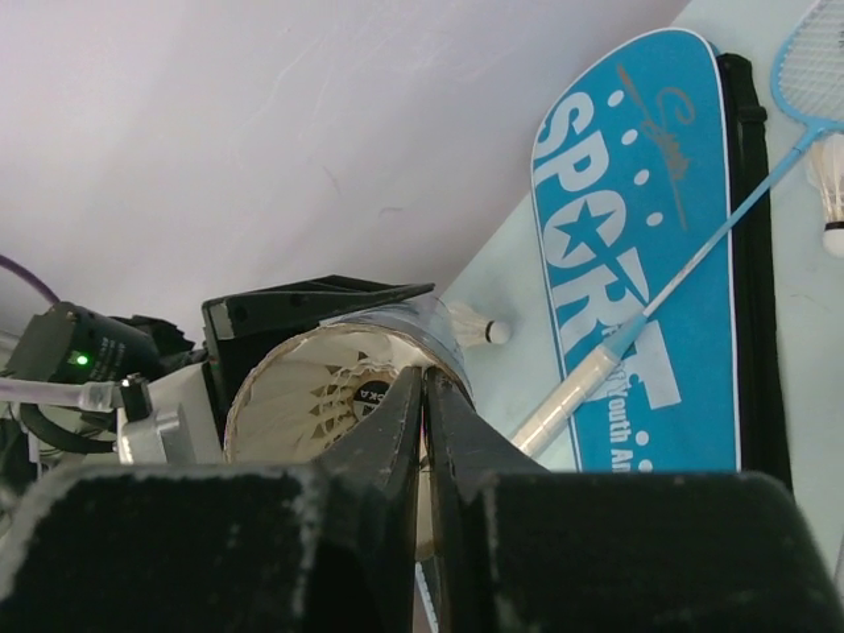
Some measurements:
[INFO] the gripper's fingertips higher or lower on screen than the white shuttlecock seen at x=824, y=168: lower
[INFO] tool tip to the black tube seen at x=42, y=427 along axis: 47 millimeters
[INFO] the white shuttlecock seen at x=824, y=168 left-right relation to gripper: right
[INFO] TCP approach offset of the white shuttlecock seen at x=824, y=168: 265 millimeters
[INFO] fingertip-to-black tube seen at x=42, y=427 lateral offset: left: 207 millimeters
